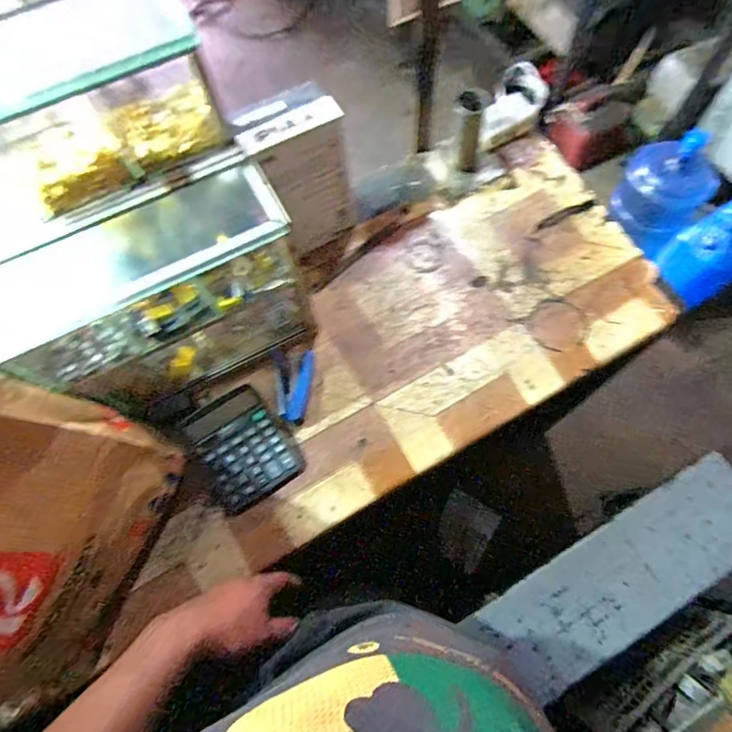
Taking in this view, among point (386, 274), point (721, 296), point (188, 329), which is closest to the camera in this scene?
point (188, 329)

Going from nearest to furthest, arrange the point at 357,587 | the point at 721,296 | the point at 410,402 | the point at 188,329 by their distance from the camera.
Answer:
1. the point at 188,329
2. the point at 410,402
3. the point at 357,587
4. the point at 721,296

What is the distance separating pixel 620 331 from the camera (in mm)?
696

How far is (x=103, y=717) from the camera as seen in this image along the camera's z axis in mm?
384

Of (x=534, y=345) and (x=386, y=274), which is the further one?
(x=386, y=274)

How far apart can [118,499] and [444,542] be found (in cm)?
63.4

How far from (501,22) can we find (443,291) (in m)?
1.90

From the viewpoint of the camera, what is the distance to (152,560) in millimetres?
615

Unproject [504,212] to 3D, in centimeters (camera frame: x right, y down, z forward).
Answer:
(24.8, -27.1, 81.5)

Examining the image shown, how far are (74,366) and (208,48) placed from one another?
1870 millimetres

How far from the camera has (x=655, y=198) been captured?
1.48 m

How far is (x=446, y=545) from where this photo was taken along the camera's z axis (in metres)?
0.93

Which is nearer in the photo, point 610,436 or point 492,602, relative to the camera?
point 492,602

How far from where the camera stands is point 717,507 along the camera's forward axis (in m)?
0.94

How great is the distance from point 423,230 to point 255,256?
0.34m

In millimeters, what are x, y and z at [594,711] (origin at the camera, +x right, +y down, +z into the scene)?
(504, 762, 950)

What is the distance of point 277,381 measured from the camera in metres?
0.68

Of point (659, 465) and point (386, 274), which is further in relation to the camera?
point (659, 465)

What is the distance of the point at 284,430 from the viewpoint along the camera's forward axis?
26.09 inches

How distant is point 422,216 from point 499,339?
261 mm

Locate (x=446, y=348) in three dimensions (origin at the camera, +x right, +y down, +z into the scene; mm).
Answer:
(127, -27, 712)

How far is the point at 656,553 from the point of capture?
0.93 meters

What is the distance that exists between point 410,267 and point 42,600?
644 mm
